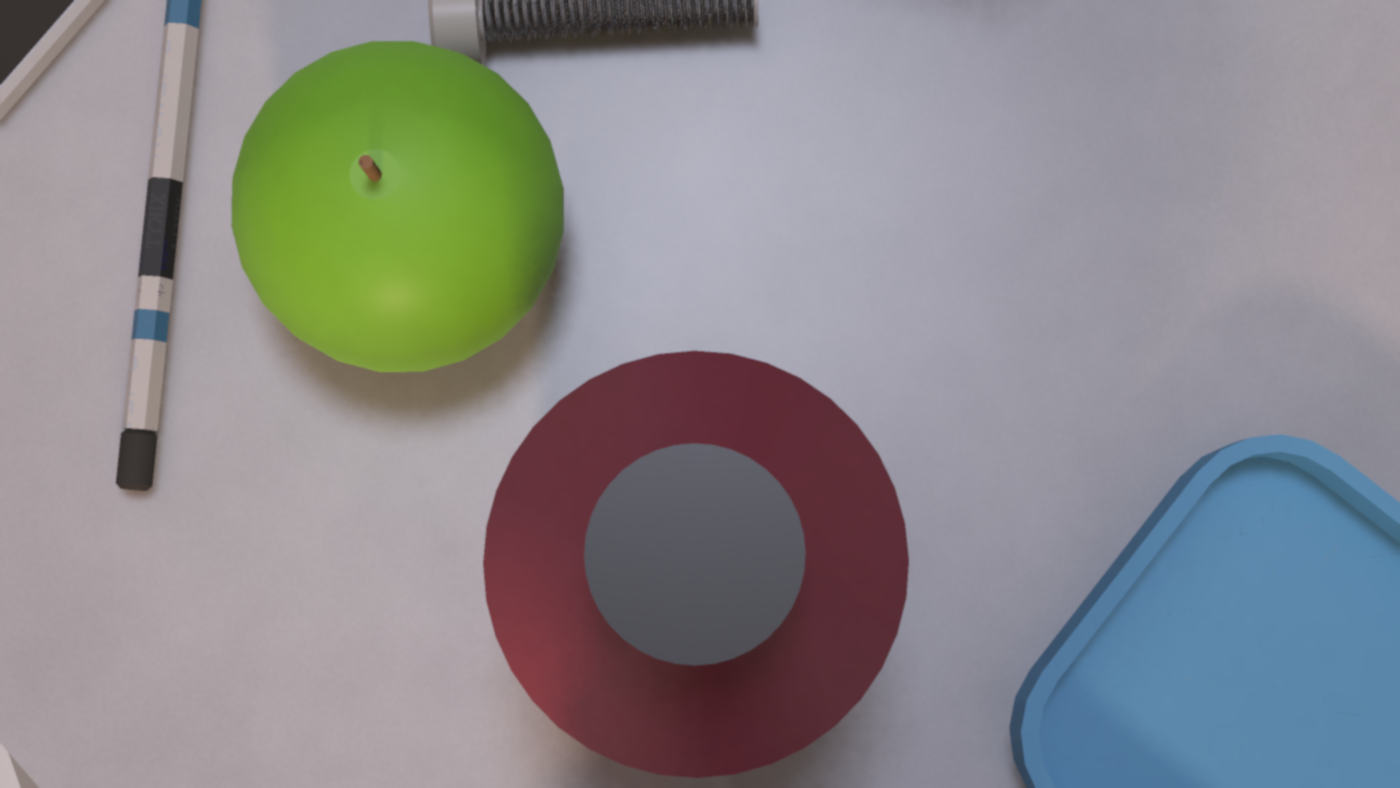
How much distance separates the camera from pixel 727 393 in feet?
1.01

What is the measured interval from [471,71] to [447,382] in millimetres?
70

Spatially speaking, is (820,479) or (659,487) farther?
(820,479)

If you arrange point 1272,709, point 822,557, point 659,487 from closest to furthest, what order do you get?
point 659,487 < point 822,557 < point 1272,709

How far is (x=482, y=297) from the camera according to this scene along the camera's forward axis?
14.64 inches

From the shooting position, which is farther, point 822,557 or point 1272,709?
point 1272,709

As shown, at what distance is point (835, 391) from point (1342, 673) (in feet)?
0.38

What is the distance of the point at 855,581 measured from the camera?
304mm

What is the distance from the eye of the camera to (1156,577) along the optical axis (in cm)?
40.8

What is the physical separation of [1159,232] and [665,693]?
176 mm

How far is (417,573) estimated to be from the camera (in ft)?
1.35

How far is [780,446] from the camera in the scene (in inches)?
11.88

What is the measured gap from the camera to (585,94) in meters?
0.42

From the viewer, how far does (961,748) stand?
0.41 m

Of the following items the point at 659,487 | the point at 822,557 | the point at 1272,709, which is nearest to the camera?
the point at 659,487

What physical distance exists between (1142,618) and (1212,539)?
21mm

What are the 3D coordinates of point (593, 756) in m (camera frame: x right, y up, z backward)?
(-0.021, -0.073, -0.408)

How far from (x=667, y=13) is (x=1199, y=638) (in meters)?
0.17

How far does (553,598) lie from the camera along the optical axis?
0.30 meters

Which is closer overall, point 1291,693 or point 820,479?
point 820,479

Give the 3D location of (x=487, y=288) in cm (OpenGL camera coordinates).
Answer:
(-3.9, 1.9, -37.1)

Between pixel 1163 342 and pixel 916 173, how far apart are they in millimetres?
61

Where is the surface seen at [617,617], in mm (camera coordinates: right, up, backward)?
(-11, -30, -274)
